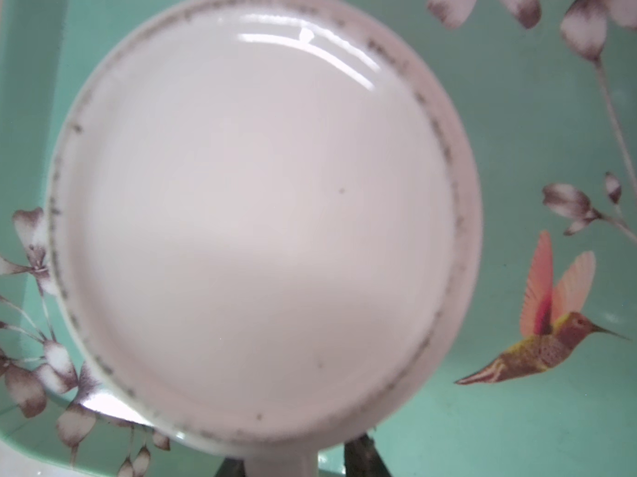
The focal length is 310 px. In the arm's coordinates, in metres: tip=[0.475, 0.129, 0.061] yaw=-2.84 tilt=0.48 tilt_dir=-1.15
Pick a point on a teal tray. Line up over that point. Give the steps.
Teal tray: pixel (562, 459)
Going straight down, the gripper lands at: (302, 384)
Offset right in the image ≈ 0.111 m
Offset up in the image ≈ -0.028 m
Image right, in the arm's axes = (cos(yaw), sin(yaw)) = (cos(-2.84), sin(-2.84)) = (-0.955, -0.297)
Image up, in the arm's axes = (-sin(yaw), cos(yaw)) = (0.297, -0.955)
Move = offset right * image right + offset up * image up = 0.111 * (-0.955, -0.297) + (-0.028) * (0.297, -0.955) = (-0.114, -0.006) m
New position = tip + move = (0.475, 0.129) + (-0.114, -0.006) = (0.361, 0.123) m
Distance to move = sqrt((-0.114)^2 + (-0.006)^2) = 0.114 m
Lined up already (within 0.02 m)? 0.114 >= 0.02, so no
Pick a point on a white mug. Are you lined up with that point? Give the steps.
White mug: pixel (261, 171)
Going straight down, the gripper lands at: (302, 384)
Offset right in the image ≈ -0.004 m
Offset up in the image ≈ 0.066 m
Image right, in the arm's axes = (cos(yaw), sin(yaw)) = (cos(-2.84), sin(-2.84)) = (-0.955, -0.297)
Image up, in the arm's axes = (-sin(yaw), cos(yaw)) = (0.297, -0.955)
Move = offset right * image right + offset up * image up = -0.004 * (-0.955, -0.297) + 0.066 * (0.297, -0.955) = (0.023, -0.062) m
New position = tip + move = (0.475, 0.129) + (0.023, -0.062) = (0.498, 0.067) m
Distance to move = sqrt(0.023^2 + (-0.062)^2) = 0.066 m
Lined up (within 0.02 m)? 0.066 >= 0.02, so no
